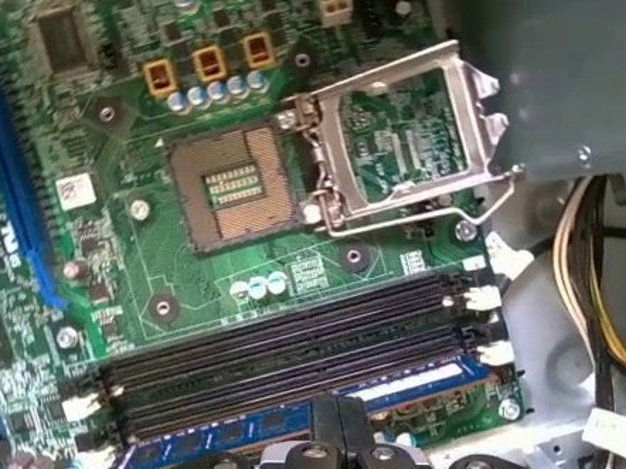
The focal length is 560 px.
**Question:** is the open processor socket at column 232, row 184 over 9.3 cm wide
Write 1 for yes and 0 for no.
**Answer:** 0

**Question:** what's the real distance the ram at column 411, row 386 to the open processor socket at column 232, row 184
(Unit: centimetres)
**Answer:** 9.7 cm.

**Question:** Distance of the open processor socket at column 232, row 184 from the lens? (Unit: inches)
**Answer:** 8.3 in.

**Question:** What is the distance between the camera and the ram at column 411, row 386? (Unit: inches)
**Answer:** 7.4 in.

